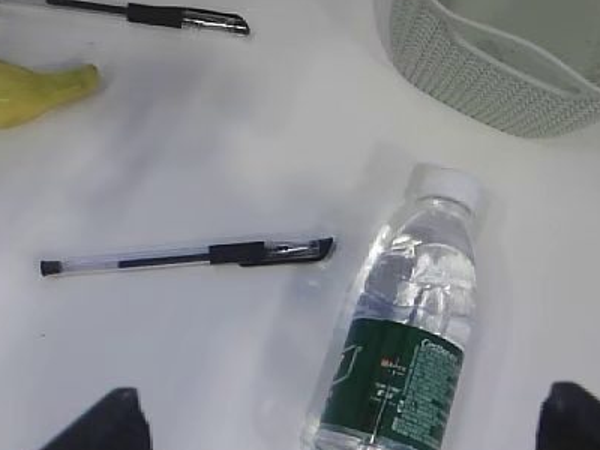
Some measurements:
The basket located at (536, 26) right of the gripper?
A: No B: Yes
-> B
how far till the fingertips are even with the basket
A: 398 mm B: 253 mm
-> A
